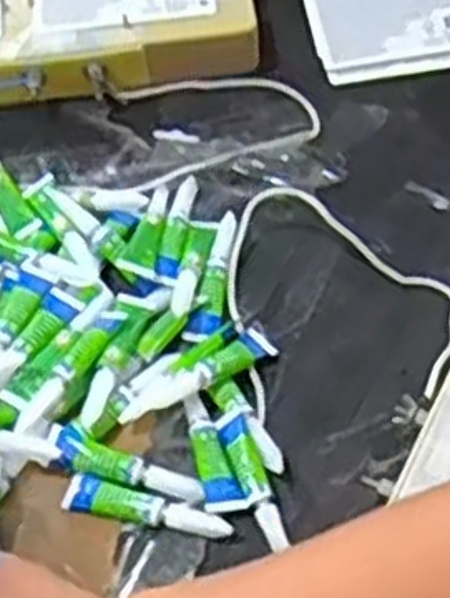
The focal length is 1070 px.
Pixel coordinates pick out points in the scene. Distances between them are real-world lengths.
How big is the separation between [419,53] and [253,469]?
31.5cm

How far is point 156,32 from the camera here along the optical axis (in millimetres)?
671

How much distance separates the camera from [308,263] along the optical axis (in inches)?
23.94

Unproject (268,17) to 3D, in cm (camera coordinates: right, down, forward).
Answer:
(3.0, -19.3, 73.0)

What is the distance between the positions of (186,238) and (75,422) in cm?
13.0

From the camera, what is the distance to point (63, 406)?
0.537 meters

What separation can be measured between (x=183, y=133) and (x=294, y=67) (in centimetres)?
9.0

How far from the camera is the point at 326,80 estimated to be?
68.8cm

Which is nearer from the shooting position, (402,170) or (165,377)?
(165,377)

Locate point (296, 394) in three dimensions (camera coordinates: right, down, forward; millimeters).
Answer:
(37, 49, 554)

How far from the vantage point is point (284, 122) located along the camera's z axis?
0.664 m

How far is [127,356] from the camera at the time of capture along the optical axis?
0.558m

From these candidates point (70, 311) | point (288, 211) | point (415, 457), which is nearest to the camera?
point (415, 457)

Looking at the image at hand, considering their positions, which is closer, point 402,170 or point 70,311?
point 70,311

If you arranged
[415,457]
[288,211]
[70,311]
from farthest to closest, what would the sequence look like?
[288,211], [70,311], [415,457]

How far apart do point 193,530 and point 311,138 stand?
0.257m

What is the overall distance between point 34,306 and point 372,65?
0.914 feet

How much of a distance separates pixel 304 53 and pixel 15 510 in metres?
0.350

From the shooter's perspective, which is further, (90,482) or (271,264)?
(271,264)

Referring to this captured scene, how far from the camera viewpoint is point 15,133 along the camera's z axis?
2.231 feet

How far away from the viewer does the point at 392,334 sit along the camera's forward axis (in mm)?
575

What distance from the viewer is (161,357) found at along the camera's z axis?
556 mm

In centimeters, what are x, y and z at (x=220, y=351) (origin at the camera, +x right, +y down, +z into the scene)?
(-0.2, 2.7, 55.9)
